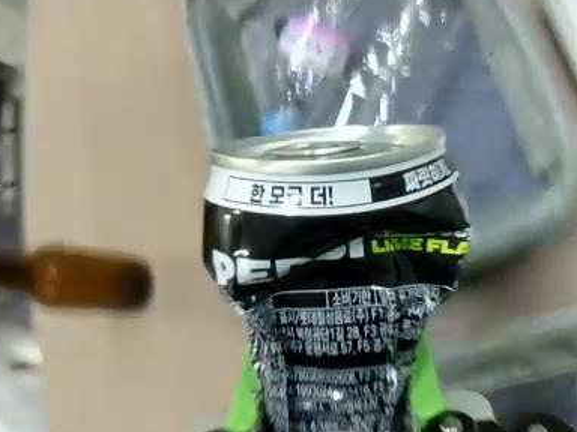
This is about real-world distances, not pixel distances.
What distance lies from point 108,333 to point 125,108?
9.22 inches

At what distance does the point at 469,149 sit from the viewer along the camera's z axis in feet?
1.248

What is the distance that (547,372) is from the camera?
1.071 feet

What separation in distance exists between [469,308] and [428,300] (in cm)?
28.2

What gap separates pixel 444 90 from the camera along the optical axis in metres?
0.395

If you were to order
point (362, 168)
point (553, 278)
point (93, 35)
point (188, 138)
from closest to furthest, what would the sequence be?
point (362, 168) < point (553, 278) < point (188, 138) < point (93, 35)

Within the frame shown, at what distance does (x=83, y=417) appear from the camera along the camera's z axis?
0.518 m

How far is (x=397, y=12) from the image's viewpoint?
0.422 metres

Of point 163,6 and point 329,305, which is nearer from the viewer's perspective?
point 329,305

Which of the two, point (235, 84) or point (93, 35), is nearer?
point (235, 84)

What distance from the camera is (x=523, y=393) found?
334mm

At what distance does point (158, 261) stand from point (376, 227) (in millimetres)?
424

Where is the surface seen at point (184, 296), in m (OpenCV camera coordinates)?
(-0.094, 0.072, 0.481)

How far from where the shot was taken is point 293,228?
102 millimetres

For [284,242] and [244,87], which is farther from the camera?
[244,87]

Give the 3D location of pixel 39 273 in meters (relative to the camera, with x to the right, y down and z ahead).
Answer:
(-0.196, 0.044, 0.397)

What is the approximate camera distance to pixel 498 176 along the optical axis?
368mm

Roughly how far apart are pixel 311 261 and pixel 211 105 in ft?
1.005

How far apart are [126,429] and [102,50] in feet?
1.373

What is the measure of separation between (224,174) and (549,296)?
31.0 centimetres

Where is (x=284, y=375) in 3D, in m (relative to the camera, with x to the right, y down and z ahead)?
(-0.001, 0.035, 0.115)

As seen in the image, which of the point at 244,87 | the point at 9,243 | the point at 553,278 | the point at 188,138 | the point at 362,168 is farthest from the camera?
the point at 9,243

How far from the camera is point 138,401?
0.487m
